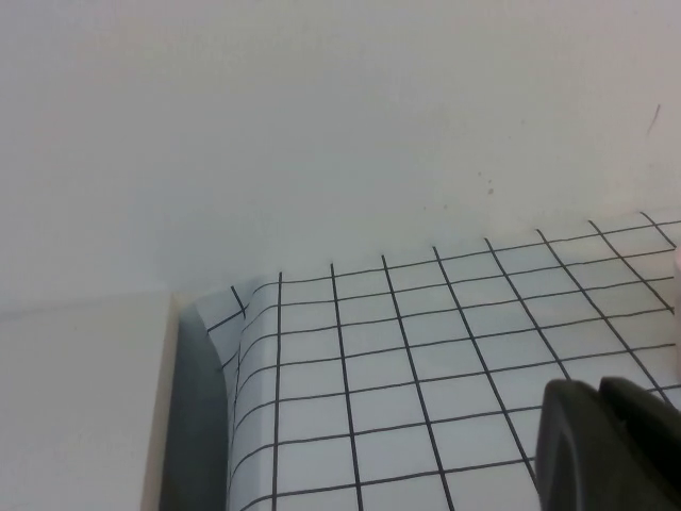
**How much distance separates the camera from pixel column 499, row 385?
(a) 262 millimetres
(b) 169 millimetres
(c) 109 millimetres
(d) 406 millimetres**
d

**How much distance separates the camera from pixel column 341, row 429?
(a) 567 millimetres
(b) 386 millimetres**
b

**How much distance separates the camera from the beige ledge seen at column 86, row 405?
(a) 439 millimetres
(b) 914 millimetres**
a

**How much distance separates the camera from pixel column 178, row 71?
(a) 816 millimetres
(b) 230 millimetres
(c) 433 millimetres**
c

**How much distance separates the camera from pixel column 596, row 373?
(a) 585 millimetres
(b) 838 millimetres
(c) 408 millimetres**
c

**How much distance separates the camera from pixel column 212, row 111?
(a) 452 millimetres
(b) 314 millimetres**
a

